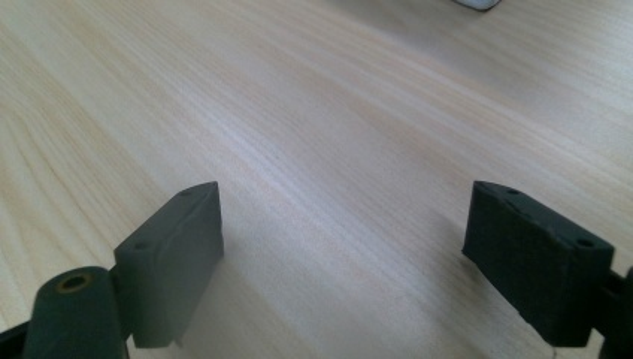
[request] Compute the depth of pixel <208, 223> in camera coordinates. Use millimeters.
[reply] That's 82 mm.
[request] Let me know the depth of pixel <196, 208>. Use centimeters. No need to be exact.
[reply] Its depth is about 7 cm.
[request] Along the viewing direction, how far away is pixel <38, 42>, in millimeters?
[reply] Pixel <38, 42> sits about 154 mm away.
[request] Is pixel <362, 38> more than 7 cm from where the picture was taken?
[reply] yep
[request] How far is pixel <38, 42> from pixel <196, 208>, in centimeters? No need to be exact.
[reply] Around 15 cm.
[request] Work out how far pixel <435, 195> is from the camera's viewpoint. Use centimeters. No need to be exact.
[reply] The depth is 12 cm.
